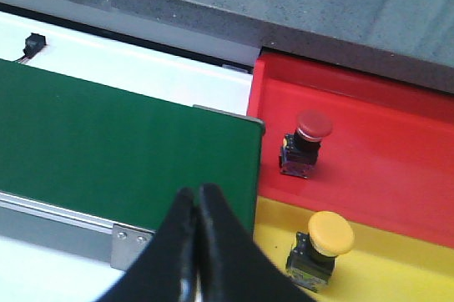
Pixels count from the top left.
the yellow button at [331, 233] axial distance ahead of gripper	18 centimeters
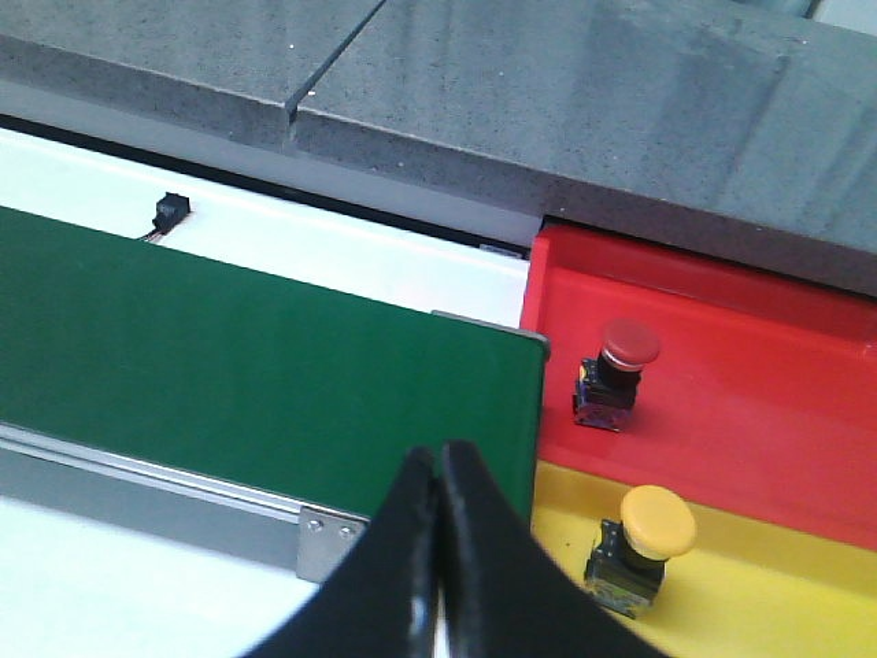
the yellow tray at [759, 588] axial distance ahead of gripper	22 centimeters
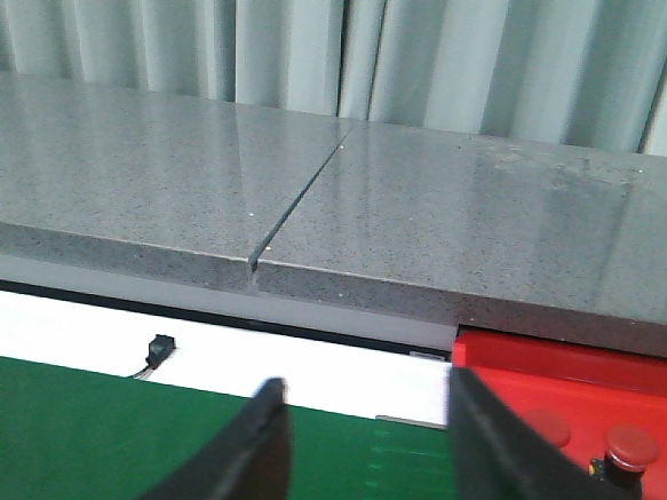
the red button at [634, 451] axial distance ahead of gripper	24 centimeters
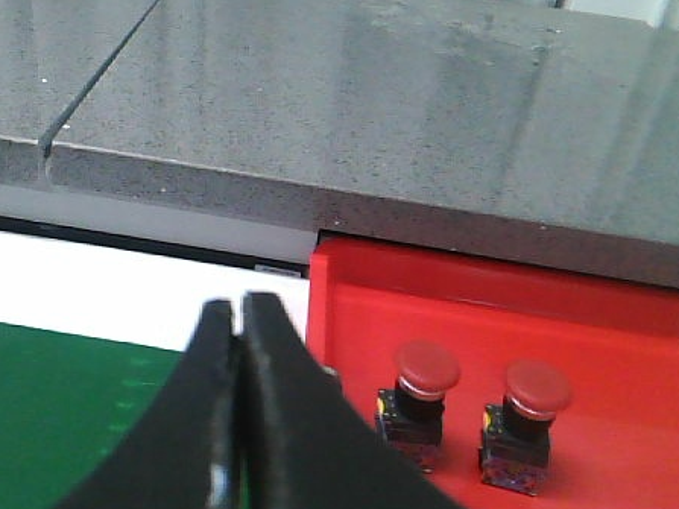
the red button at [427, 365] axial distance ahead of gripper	26 centimeters
